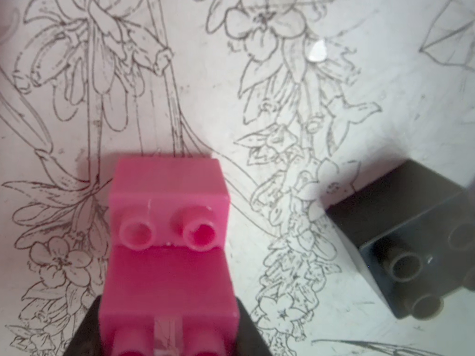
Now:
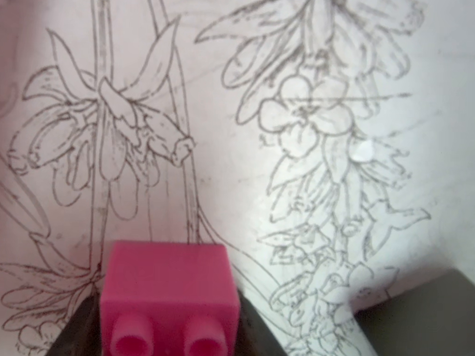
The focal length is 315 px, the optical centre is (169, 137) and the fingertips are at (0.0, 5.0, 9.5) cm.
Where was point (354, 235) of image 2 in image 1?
[317, 132]
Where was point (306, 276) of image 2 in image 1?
[279, 175]
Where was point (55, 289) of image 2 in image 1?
[60, 203]
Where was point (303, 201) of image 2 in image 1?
[270, 102]
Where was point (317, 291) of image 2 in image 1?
[291, 189]
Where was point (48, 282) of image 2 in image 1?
[53, 197]
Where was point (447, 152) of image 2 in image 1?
[389, 47]
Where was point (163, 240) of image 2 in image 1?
[152, 148]
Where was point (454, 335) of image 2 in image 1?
[407, 204]
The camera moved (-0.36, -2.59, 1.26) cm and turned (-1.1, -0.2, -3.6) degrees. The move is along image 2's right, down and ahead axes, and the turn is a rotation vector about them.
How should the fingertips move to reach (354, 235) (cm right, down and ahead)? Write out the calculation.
Same point in image 1: (317, 132)
Lens distortion: small
With the camera's turn undone = (317, 132) rotated by (1.1, 0.2, 3.6) degrees = (319, 135)
Shift in y = 135 - 235 = -100 px
Pixels from centre = 135 - 137 = -2 px
Depth = (focal length × move down - pixels from centre × move ahead) / shift = (315 × (-2.59) - (-2) × 1.26) / (-100) = (-815.85 - (-2.52)) / (-100) = -813.33 / (-100) = 8.1 cm
Right of the camera = (x - centre x) × depth / focal length = (354 - 169) × 8.1 / 315 = 4.8 cm
Down from the camera = (y - centre y) × depth / focal length = (235 - 137) × 8.1 / 315 = 2.5 cm
From the fingertips = (right, down, depth) - fingertips = (4.8, 2.5, 8.1) - (0.0, 5.0, 9.5) = (4.8, -2.5, -1.4) cm
Would the fingertips close on that exact spot? no
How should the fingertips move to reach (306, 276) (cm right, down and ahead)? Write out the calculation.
Same point in image 1: (279, 175)
Lens distortion: small
With the camera's turn undone = (279, 175) rotated by (1.1, 0.2, 3.6) degrees = (278, 176)
Shift in y = 176 - 276 = -100 px
Pixels from centre = 176 - 137 = 39 px
Depth = (focal length × move down - pixels from centre × move ahead) / shift = (315 × (-2.59) - 39 × 1.26) / (-100) = (-815.85 - 49.14) / (-100) = -864.99 / (-100) = 8.6 cm
Right of the camera ≈ 3.8 cm
Down from the camera ≈ 3.6 cm
From the fingertips = (right, down, depth) - fingertips = (3.8, 3.6, 8.6) - (0.0, 5.0, 9.5) = (3.8, -1.4, -0.9) cm
Would the fingertips close on that exact spot? maybe
